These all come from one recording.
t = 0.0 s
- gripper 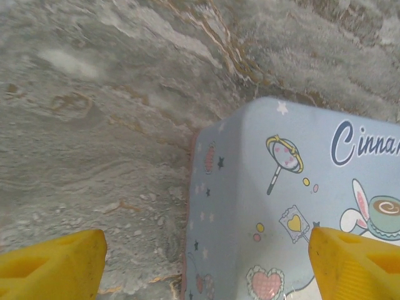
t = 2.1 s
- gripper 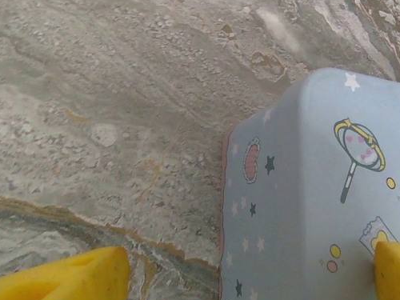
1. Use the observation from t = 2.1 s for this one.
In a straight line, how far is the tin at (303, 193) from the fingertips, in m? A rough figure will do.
0.03 m
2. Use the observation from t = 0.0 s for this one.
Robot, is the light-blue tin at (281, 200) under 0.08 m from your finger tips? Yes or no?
Yes
